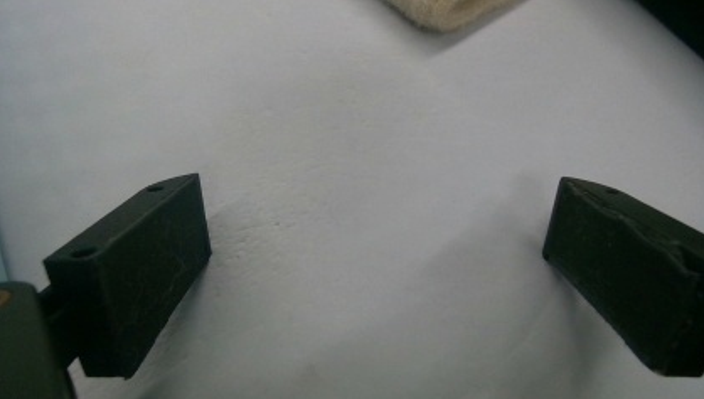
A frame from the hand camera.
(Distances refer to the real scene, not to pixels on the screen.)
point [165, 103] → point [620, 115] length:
14.9 centimeters
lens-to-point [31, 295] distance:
5.5 centimeters
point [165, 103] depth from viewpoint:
11.7 centimeters
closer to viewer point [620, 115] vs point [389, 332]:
Point [389, 332]
